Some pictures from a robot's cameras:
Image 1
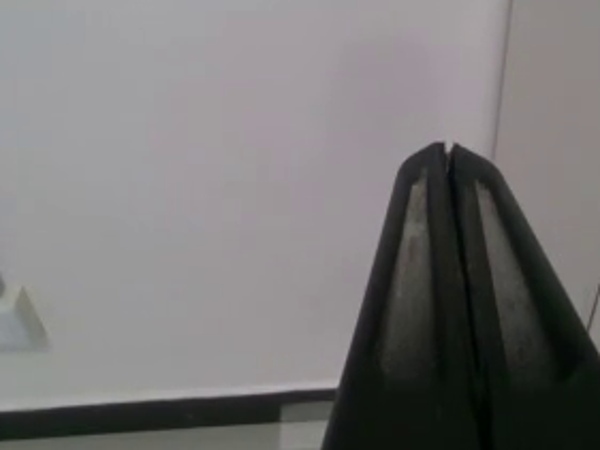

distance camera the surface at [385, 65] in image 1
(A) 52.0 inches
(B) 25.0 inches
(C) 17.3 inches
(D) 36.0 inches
B

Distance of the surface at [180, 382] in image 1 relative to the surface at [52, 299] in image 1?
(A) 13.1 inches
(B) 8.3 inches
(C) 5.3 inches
B

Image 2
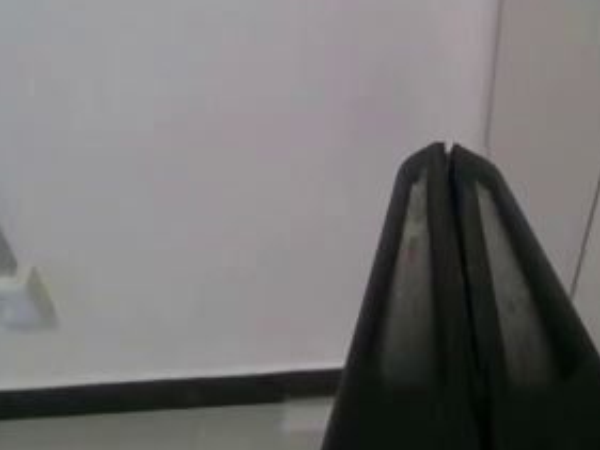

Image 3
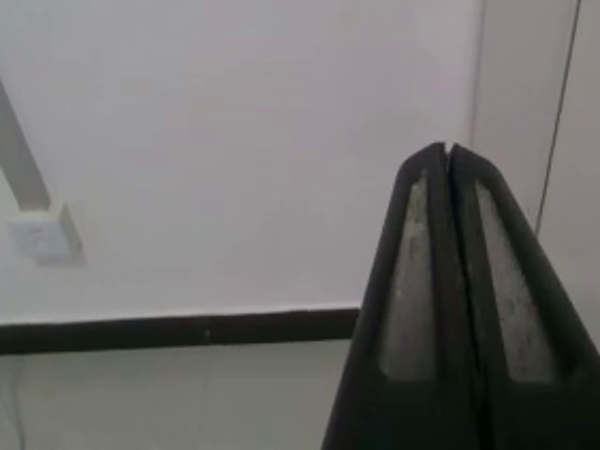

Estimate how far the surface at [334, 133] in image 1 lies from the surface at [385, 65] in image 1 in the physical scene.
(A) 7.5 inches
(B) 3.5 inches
B

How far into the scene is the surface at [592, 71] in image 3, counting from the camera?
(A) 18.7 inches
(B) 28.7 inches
A

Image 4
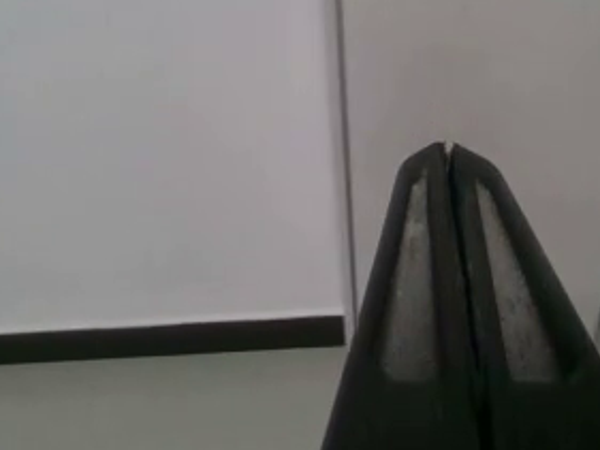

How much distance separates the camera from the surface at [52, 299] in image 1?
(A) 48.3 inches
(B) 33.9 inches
B

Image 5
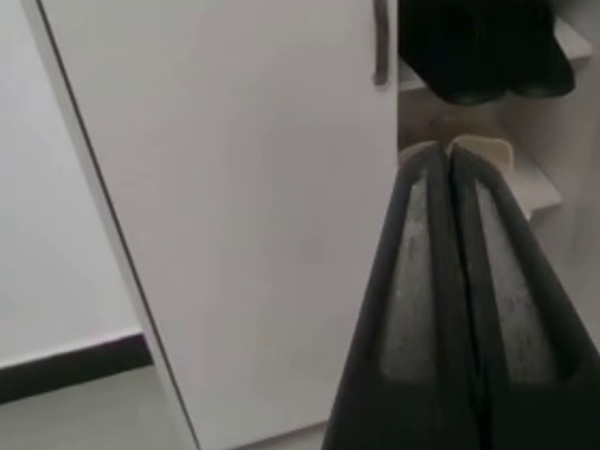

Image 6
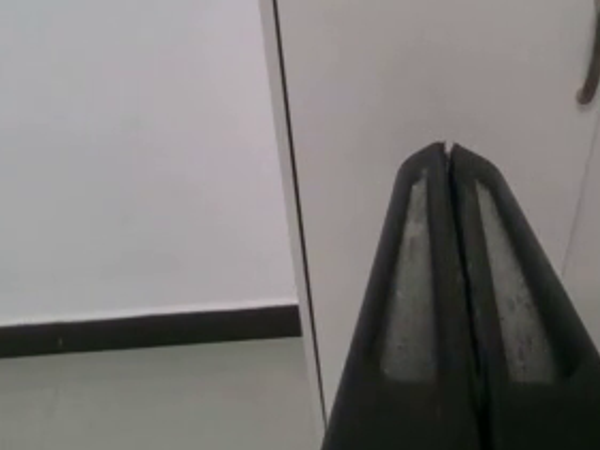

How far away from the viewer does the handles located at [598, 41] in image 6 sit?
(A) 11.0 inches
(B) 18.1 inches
B

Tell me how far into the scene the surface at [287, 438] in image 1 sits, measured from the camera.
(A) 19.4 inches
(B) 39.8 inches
B

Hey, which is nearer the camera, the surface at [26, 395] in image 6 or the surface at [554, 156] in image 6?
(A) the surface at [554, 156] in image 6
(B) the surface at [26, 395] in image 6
A

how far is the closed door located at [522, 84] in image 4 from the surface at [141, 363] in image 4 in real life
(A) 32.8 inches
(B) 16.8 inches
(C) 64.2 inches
A

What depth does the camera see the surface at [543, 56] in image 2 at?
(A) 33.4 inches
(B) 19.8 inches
B

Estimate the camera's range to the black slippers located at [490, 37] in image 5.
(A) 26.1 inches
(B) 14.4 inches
A

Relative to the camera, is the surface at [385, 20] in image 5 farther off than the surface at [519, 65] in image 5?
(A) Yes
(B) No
B

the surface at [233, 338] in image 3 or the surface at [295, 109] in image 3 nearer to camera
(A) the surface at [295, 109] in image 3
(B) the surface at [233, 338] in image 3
A

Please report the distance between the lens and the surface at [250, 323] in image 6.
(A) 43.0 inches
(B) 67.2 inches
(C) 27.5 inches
A

